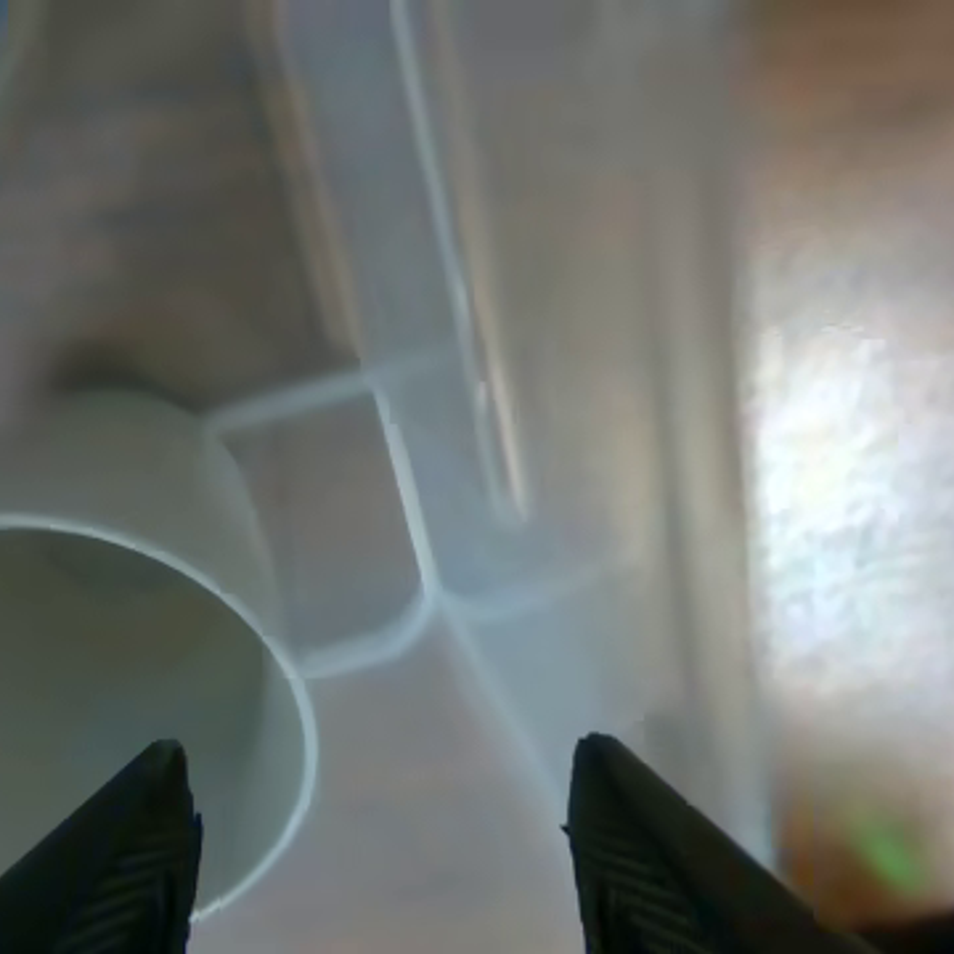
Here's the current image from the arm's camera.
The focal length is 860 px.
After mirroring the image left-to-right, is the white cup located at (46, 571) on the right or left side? right
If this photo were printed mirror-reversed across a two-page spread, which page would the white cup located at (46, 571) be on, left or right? right
